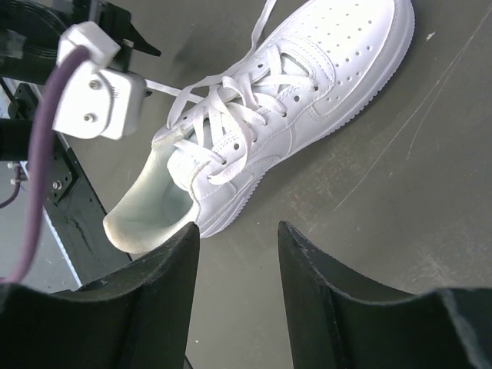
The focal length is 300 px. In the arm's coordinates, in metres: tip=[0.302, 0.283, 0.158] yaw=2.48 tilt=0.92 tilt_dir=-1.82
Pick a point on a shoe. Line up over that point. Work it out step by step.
Shoe: pixel (324, 64)
Spot straight below the gripper: (313, 201)
Error right in the image: about 0.024 m
Error up in the image: about 0.098 m
Image right, in the arm's axes = (cos(yaw), sin(yaw)) = (cos(2.48), sin(2.48)) = (-0.789, 0.614)
Image up, in the arm's axes = (-sin(yaw), cos(yaw)) = (-0.614, -0.789)
Move = error right * image right + error up * image up = 0.024 * (-0.789, 0.614) + 0.098 * (-0.614, -0.789) = (-0.079, -0.063) m
Target = tip + move = (0.302, 0.283) + (-0.079, -0.063) = (0.223, 0.220) m
Distance to move = sqrt((-0.079)^2 + (-0.063)^2) = 0.101 m
Lined up before the move (within 0.02 m)? 0.101 >= 0.02, so no
